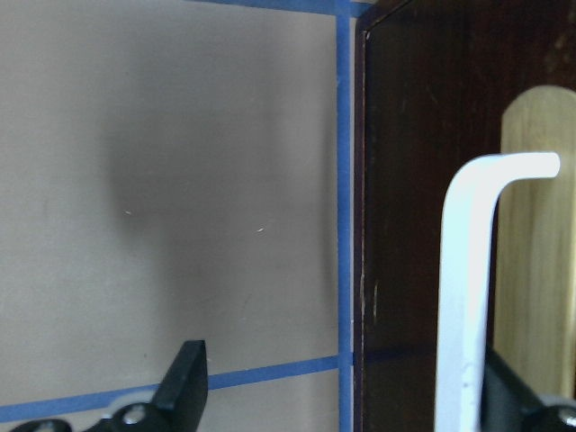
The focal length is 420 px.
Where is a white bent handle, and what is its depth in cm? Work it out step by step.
Pixel: (474, 189)
Endpoints: (435, 400), (511, 154)
Span in pixels = √((511 - 435)² + (400 - 154)²) = 257 px
Actual span ≈ 8.3 cm
Depth = focal length · actual span / span in pixels = 420 · 8.3 / 257 = 13.6 cm
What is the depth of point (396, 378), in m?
0.25
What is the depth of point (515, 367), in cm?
14.9
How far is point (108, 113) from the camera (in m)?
0.24
